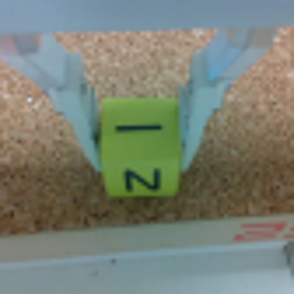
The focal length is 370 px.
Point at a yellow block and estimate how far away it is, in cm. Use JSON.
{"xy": [141, 145], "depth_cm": 15.2}
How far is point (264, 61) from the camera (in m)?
0.229
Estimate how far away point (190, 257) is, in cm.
27.5
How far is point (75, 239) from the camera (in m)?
0.185
